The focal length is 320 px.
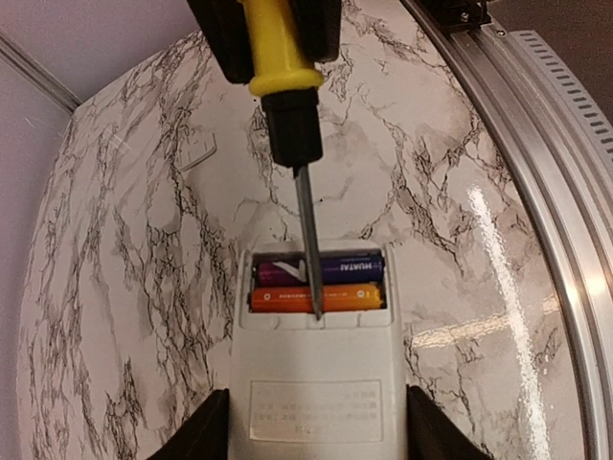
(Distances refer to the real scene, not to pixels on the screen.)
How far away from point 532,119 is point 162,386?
420mm

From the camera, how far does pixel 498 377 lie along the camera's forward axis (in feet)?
0.593

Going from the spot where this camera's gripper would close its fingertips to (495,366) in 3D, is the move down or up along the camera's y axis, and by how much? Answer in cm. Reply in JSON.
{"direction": "down", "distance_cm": 3.5}

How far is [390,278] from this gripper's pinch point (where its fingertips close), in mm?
48

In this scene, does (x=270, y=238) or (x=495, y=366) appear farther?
(x=270, y=238)

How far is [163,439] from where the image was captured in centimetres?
23.7

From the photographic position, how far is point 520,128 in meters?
0.237

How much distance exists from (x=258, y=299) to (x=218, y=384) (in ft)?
0.594

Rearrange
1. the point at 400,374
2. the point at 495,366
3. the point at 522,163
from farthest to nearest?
1. the point at 522,163
2. the point at 495,366
3. the point at 400,374

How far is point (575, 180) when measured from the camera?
8.08 inches

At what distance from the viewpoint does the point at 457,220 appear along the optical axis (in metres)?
0.230

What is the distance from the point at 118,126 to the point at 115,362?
14.75 inches

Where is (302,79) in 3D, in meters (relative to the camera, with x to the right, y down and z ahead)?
(-0.002, -0.035, 0.067)

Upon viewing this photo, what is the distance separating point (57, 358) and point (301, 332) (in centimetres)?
42.4

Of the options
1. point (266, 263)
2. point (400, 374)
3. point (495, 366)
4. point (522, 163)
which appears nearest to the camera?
point (400, 374)

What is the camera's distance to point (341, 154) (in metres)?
0.285

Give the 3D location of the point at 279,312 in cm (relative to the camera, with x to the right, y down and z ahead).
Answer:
(-1.0, 2.4, 10.0)

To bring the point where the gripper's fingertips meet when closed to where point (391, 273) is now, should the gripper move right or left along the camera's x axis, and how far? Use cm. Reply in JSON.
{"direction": "right", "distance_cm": 2.5}

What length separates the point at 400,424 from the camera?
77 mm

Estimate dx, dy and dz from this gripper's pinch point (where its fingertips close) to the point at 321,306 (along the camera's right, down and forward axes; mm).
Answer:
(2, -32, 5)

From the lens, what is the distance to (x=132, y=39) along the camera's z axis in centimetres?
51.4

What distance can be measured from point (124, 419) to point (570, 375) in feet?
1.288

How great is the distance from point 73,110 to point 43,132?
109mm

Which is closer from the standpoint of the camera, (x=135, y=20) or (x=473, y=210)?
(x=473, y=210)

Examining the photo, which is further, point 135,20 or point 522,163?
point 135,20

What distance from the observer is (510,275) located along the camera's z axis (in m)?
0.202

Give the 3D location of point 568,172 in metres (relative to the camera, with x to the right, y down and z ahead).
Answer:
(0.215, -0.054, 0.210)
